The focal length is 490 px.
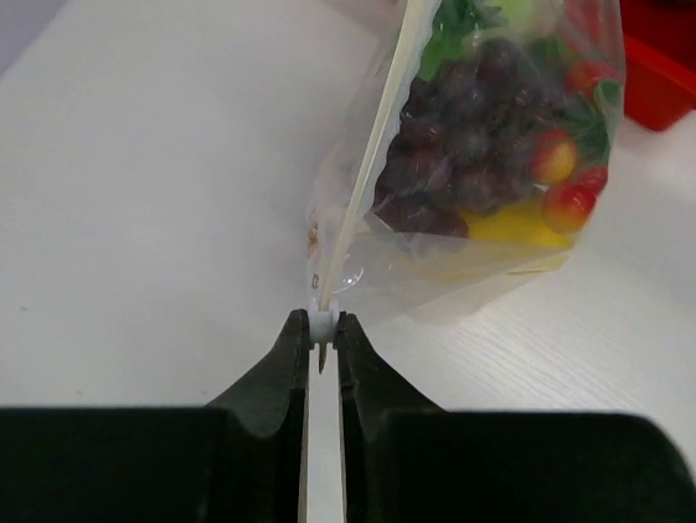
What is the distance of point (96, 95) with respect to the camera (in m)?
0.445

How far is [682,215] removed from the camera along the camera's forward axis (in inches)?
14.67

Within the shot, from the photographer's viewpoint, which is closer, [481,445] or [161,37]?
[481,445]

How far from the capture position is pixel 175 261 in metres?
0.403

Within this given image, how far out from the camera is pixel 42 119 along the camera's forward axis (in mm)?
445

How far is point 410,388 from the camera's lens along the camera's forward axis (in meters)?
0.091

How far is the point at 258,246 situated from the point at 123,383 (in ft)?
0.511

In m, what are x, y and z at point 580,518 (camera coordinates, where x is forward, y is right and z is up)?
(0.030, 0.014, -0.016)

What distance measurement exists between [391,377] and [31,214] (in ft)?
1.463

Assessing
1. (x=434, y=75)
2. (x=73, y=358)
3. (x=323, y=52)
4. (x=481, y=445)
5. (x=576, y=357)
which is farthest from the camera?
(x=323, y=52)

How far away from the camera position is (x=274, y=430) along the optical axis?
64 mm

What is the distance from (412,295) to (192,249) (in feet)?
0.612

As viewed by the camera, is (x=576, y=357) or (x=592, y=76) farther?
(x=576, y=357)

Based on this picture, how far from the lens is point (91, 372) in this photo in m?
0.390

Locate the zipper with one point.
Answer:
[377, 148]

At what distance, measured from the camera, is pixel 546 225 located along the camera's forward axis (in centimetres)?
25.0

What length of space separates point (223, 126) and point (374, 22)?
0.164 metres

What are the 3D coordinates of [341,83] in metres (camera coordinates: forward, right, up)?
(0.425, -0.006, 0.156)
